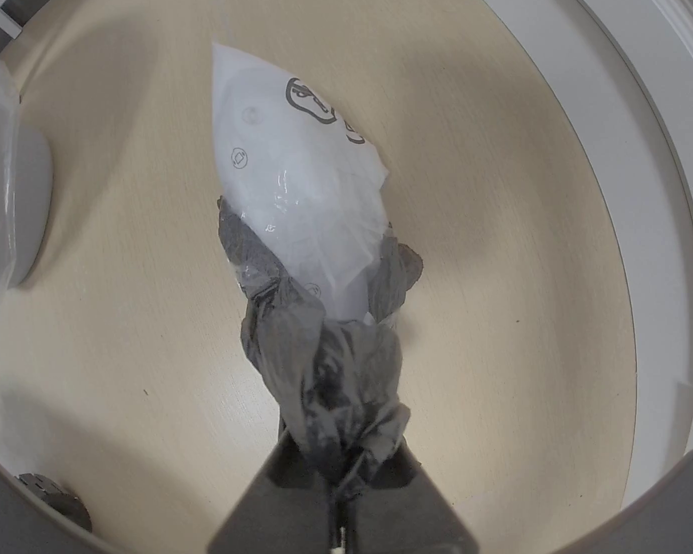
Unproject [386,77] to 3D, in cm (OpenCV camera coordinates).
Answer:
(3.2, -15.4, 16.6)

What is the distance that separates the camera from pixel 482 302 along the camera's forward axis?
0.565ft

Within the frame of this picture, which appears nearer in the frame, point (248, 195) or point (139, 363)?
point (248, 195)

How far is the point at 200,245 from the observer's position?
163mm

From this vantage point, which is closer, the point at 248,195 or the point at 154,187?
the point at 248,195

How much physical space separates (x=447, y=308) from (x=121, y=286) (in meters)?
0.243

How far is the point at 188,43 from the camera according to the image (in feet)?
0.516

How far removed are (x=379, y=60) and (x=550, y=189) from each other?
6.96 inches

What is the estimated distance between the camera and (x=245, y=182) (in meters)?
0.088

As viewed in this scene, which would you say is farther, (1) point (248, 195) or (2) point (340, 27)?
(2) point (340, 27)

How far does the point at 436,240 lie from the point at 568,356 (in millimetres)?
160

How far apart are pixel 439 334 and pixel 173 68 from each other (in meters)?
0.312

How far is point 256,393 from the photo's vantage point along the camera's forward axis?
0.166 metres

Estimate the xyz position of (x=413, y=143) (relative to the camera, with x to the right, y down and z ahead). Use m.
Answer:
(0.049, -0.095, 0.168)

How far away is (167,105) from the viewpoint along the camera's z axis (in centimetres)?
15.9

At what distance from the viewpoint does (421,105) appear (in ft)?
0.552

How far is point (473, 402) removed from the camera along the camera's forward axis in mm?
173

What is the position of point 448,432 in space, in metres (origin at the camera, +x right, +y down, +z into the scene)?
(0.076, 0.117, 0.173)

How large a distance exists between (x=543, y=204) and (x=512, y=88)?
0.109 m

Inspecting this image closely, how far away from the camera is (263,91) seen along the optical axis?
0.267 feet

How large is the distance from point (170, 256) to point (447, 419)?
0.762 feet
